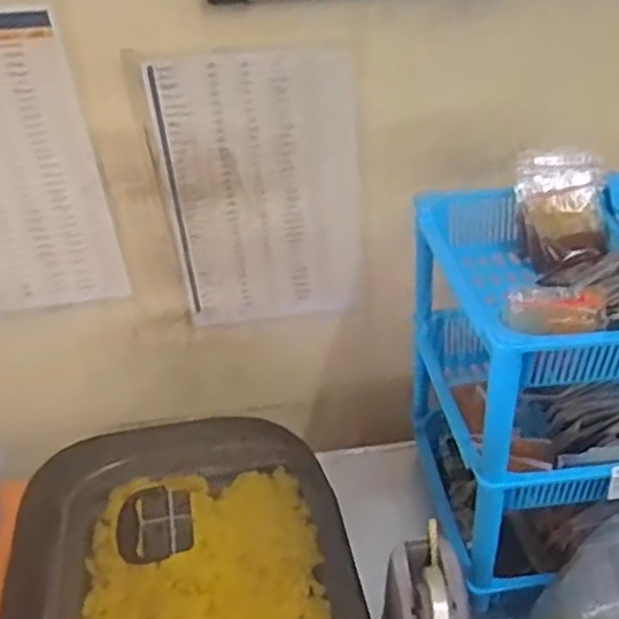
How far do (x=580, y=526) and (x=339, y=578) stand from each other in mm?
246

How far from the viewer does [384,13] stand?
0.824 meters

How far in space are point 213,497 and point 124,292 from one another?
0.877 ft

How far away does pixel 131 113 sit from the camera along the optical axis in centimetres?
83.7

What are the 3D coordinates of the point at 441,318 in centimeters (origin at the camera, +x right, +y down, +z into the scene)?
(14.8, 1.3, 84.1)

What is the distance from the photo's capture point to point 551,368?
1.878ft

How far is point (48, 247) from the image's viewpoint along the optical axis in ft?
2.917

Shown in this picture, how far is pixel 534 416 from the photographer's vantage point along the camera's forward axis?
775mm

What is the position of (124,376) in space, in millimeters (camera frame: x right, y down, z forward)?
(-218, 87, 948)

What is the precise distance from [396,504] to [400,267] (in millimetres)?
283

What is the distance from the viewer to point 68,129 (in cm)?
84.0

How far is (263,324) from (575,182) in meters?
0.409

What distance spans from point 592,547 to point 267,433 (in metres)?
0.374

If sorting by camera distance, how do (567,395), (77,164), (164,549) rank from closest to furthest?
(164,549) < (567,395) < (77,164)

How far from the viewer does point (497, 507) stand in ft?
2.037

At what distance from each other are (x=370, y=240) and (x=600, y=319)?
1.325ft

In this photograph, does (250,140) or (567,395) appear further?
(250,140)

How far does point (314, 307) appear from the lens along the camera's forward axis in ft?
3.146

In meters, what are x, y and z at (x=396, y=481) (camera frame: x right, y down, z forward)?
(0.105, 0.208, 0.885)

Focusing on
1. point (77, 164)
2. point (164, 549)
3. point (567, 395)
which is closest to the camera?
point (164, 549)

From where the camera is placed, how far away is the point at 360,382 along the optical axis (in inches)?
39.57

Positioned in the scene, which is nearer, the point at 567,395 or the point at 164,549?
the point at 164,549
